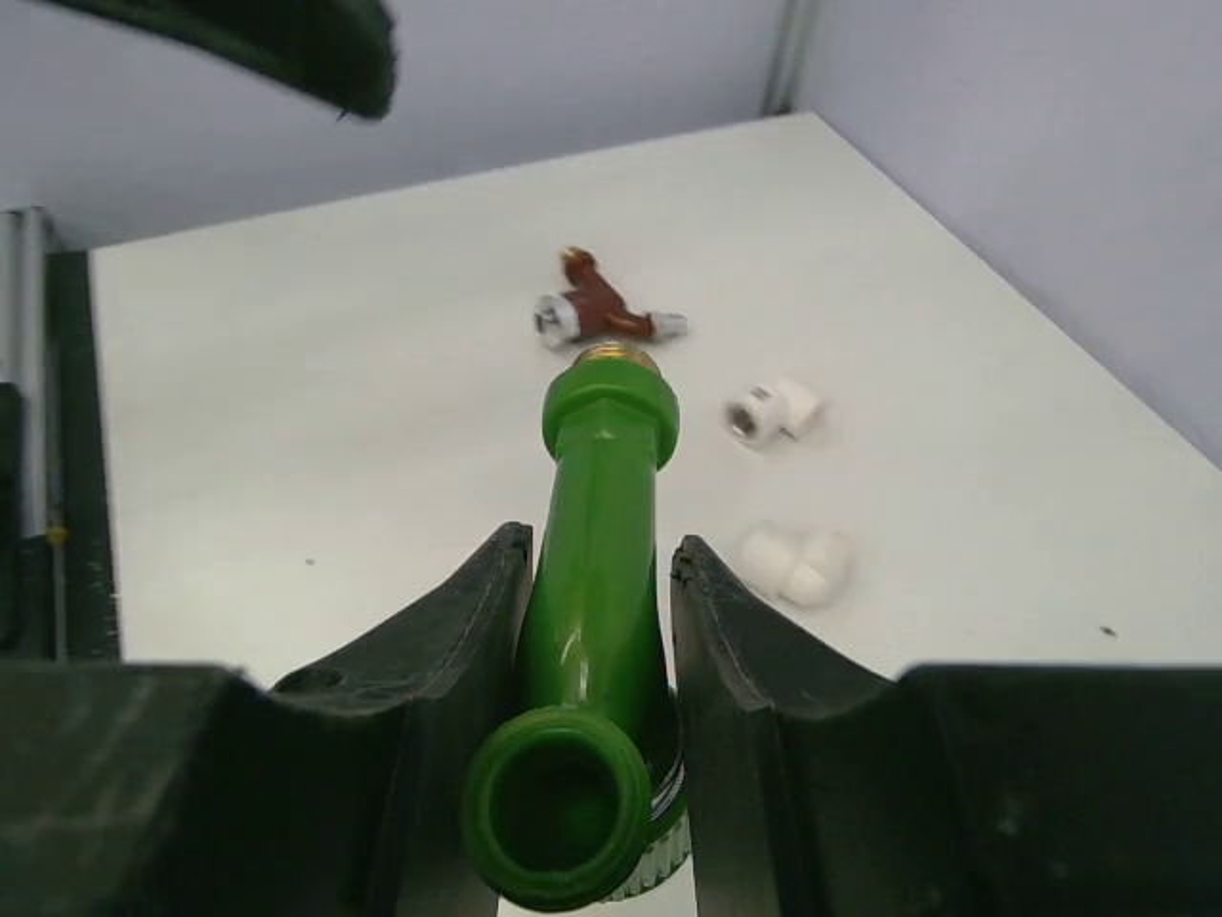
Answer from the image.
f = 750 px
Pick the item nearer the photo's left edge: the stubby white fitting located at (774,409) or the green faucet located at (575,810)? the green faucet
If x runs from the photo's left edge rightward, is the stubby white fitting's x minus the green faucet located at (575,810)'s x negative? no
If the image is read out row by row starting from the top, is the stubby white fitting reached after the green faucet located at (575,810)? no
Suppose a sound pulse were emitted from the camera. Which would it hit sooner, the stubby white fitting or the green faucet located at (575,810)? the green faucet
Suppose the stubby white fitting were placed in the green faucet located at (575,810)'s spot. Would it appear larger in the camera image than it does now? yes
